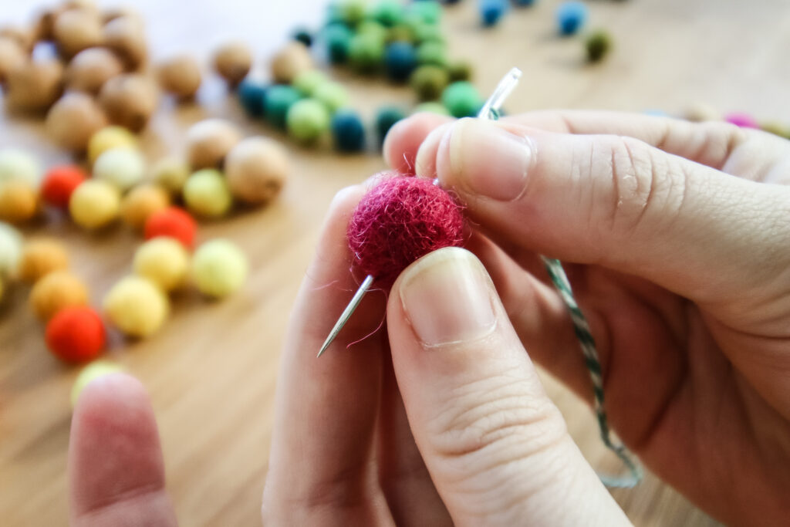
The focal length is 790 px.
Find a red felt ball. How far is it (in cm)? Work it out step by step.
Position in the image: (402, 225)
Edges: (352, 253), (452, 197)
Span in the image = sqrt((452 - 352)**2 + (253 - 197)**2) = 115 px
Actual span ~ 2.2 cm
Depth = focal length * actual span / span in the image = 790 * 2.2 / 115 = 15.1 cm
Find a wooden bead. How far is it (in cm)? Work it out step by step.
Position in the image: (257, 170)
Edges: (241, 201), (271, 139)
Span in the image = sqrt((271 - 241)**2 + (201 - 139)**2) = 69 px
Actual span ~ 2.1 cm
Depth = focal length * actual span / span in the image = 790 * 2.1 / 69 = 24.0 cm
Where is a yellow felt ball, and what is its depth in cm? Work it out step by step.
Position in the image: (136, 306)
Edges: (106, 294), (165, 319)
Span in the image = sqrt((165 - 106)**2 + (319 - 294)**2) = 64 px
Actual span ~ 1.8 cm
Depth = focal length * actual span / span in the image = 790 * 1.8 / 64 = 22.2 cm
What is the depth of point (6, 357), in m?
0.216
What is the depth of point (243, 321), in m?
0.226
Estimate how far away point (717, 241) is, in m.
0.155
